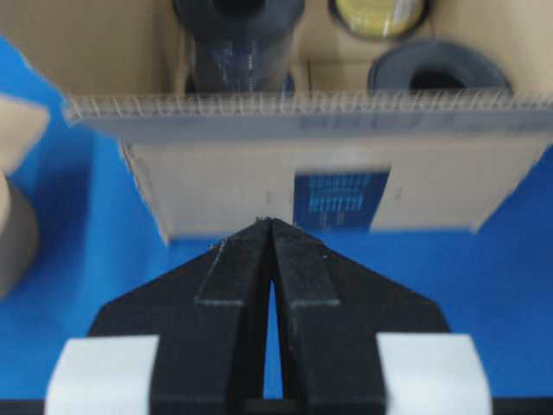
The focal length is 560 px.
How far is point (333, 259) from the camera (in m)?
0.120
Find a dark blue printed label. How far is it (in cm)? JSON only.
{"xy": [343, 199], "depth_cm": 31.9}
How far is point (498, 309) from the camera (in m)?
0.333
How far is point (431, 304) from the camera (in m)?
0.094
